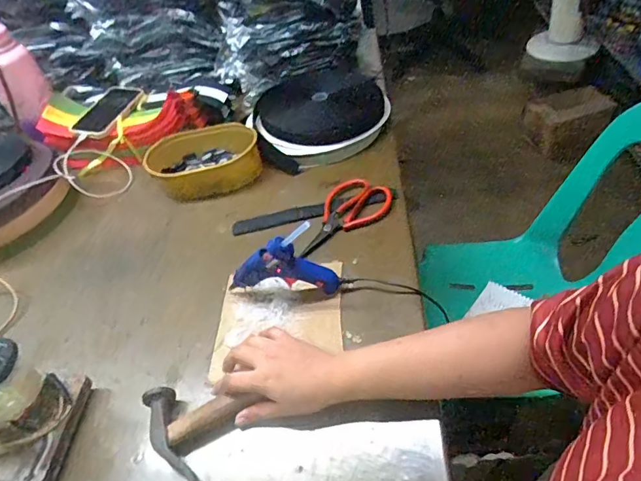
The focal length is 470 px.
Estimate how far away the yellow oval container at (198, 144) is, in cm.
80.7
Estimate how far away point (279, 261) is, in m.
0.558
